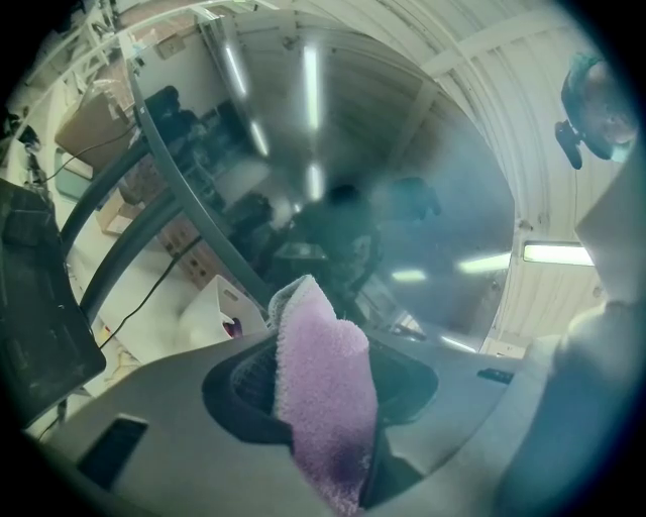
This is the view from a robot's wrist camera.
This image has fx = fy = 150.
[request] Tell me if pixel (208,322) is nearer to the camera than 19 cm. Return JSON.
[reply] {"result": false}
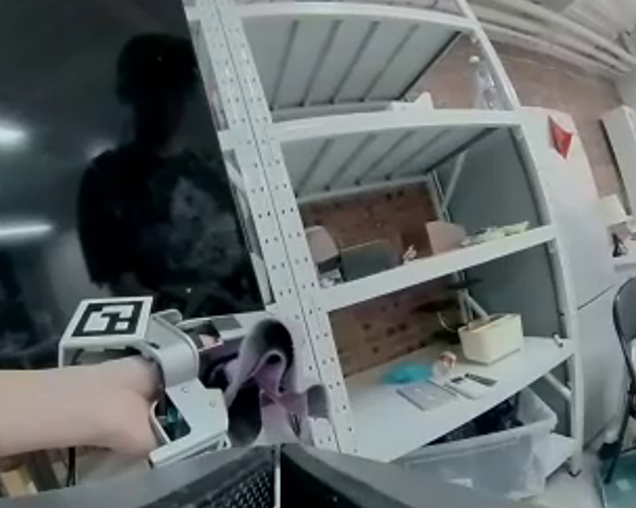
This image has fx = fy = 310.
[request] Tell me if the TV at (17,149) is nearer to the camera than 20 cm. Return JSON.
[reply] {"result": false}
